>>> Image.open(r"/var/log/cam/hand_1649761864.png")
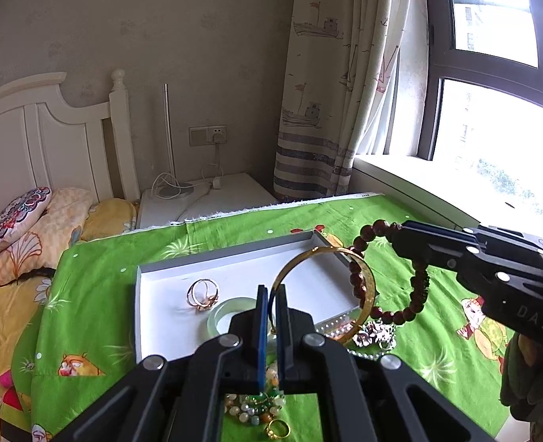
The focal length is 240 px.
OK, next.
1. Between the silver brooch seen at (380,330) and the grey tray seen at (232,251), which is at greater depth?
The grey tray, I'd say.
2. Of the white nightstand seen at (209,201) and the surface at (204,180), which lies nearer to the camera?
It's the white nightstand seen at (209,201).
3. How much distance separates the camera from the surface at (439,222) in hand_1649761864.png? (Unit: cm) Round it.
The depth is 50cm.
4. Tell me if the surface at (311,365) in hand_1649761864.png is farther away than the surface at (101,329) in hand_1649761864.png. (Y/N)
N
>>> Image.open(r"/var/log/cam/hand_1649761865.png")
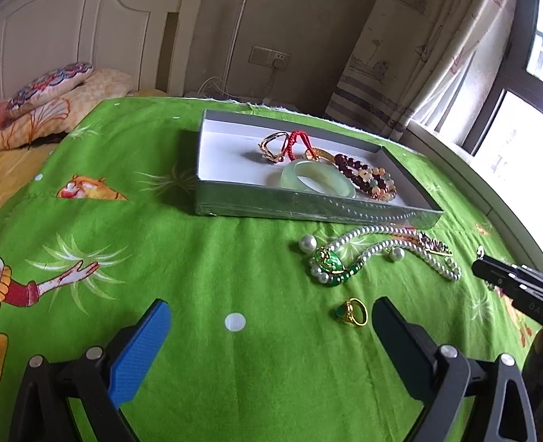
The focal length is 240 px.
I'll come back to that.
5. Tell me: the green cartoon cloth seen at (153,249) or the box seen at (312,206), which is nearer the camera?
The green cartoon cloth is closer.
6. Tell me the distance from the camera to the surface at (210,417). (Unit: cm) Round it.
I'd say 9cm.
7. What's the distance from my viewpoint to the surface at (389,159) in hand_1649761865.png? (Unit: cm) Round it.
I'd say 36cm.
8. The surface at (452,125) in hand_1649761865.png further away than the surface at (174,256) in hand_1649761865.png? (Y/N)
Y
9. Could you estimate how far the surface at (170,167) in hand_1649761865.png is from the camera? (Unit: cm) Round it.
Estimated at 22cm.
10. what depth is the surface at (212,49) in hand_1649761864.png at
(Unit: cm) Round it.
Maybe 85cm.
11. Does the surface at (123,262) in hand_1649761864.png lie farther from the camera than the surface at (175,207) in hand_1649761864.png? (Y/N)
N
